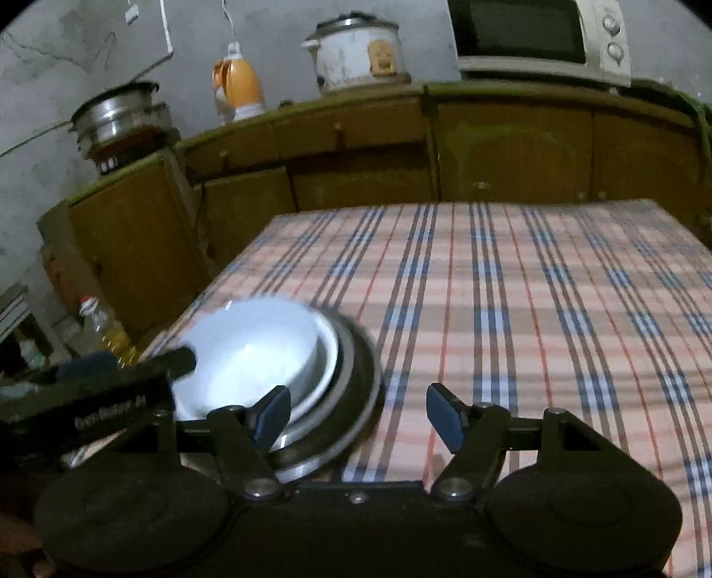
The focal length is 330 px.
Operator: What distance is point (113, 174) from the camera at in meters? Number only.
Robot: 0.775
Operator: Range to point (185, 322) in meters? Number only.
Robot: 0.410
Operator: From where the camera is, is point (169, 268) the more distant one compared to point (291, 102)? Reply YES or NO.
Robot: YES.
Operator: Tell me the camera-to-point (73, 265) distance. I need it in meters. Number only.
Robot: 0.928
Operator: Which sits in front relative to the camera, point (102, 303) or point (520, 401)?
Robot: point (520, 401)
